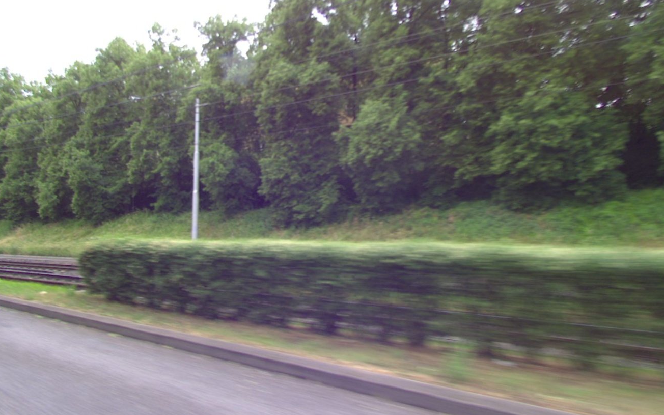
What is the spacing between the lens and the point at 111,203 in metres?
42.6

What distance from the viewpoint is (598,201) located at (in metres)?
26.0

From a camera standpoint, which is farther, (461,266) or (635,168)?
(635,168)

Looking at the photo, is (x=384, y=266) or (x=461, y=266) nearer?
(x=461, y=266)

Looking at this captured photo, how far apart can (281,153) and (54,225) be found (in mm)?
27215

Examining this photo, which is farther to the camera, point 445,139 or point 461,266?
point 445,139

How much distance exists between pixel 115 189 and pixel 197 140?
42.0ft

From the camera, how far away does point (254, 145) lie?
4770 cm

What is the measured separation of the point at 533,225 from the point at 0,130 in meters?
55.9

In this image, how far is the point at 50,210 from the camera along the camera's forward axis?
144ft

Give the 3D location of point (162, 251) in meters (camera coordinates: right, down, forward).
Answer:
(-2.98, 0.75, 8.62)

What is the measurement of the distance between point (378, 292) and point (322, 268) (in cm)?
82

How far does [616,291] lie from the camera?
506 cm

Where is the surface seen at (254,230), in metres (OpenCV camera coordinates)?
(-5.11, 1.46, 32.93)

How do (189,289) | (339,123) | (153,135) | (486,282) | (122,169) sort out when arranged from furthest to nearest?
(122,169) > (153,135) > (339,123) > (189,289) > (486,282)

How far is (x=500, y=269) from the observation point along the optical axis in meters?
5.52

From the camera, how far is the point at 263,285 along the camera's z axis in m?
7.41

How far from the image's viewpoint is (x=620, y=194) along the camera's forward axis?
25.3 m

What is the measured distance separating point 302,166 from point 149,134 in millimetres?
15431

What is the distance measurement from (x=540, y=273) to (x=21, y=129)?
55.6m

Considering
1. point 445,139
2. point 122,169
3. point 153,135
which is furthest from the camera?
point 122,169

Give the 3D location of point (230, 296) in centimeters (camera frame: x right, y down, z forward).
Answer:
(-162, 137, 790)

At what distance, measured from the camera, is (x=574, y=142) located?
25.1 m
